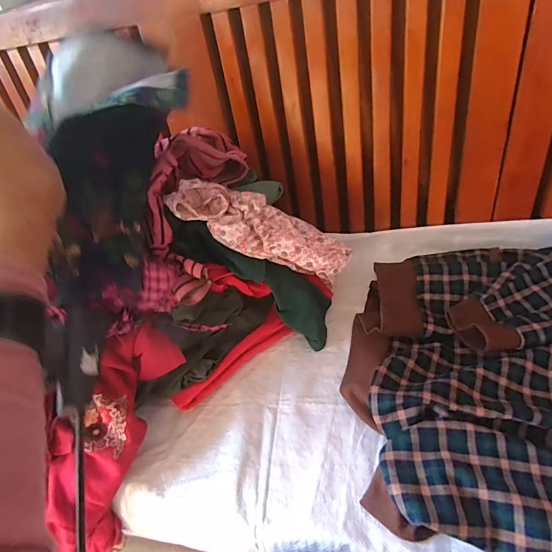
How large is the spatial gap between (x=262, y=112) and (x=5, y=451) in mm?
588

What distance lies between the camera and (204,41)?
0.596 metres

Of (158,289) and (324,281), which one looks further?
(324,281)

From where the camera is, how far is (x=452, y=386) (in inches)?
18.26

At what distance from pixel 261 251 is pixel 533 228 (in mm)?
444

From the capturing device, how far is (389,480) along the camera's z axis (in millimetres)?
404

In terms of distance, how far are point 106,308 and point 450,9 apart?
59.0 centimetres

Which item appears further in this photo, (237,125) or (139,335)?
(237,125)

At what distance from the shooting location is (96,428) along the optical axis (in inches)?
19.65

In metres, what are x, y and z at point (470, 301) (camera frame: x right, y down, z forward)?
(0.286, 0.038, 0.579)

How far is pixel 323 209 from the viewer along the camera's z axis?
2.352 feet

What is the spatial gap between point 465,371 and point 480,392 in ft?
0.091

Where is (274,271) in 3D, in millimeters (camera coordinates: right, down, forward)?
(-3, -7, 587)

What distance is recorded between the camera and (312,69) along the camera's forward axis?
1.919 ft

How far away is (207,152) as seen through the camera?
1.816 feet

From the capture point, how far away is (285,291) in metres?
0.588

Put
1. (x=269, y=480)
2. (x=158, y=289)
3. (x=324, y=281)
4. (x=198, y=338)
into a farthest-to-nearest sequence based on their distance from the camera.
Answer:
(x=324, y=281)
(x=198, y=338)
(x=158, y=289)
(x=269, y=480)

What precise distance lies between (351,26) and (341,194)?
0.822 feet

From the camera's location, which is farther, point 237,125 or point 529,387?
point 237,125

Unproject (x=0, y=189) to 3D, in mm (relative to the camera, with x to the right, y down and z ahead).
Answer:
(-190, -60, 272)

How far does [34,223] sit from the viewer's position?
275mm

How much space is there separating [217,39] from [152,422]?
571mm

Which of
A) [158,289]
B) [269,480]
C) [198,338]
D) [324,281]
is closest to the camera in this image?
[269,480]
